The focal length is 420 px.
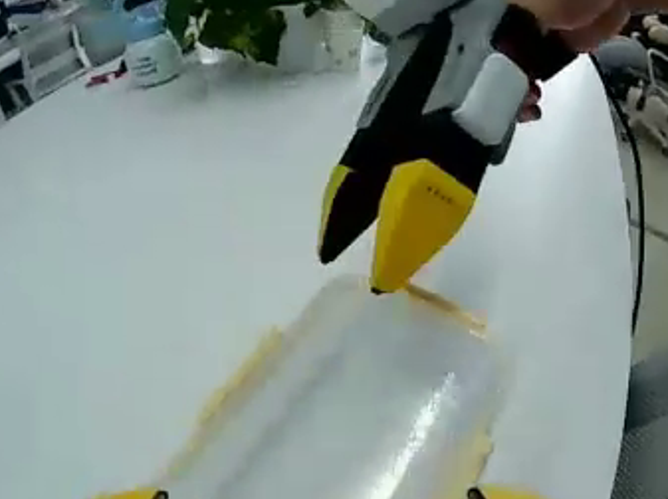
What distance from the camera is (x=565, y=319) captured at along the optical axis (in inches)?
11.20

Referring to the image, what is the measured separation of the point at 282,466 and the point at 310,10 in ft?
2.095

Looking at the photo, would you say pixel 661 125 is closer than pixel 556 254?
No

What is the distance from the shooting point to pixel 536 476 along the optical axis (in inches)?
7.88

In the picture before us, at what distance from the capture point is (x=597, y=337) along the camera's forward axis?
27.0 cm

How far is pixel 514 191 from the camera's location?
1.334 ft

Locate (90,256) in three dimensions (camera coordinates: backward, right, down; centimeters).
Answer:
(-36.0, -23.6, 0.1)

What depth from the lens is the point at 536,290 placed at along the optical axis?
30.7 cm

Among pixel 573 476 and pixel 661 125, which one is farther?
pixel 661 125

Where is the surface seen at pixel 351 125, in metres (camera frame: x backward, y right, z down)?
(-0.513, 0.022, -0.156)

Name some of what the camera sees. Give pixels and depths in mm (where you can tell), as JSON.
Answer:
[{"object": "white counter", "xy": [28, 313], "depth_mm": 308}, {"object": "clear container", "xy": [341, 472]}]

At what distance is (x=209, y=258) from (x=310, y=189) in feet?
0.408

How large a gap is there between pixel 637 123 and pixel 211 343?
3.181m

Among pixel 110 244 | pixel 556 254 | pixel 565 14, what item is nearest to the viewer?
pixel 565 14

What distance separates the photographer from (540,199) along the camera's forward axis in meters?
0.397

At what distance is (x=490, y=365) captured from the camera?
25.9cm

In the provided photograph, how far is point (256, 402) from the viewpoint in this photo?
9.69 inches

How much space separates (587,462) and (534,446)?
0.040 meters
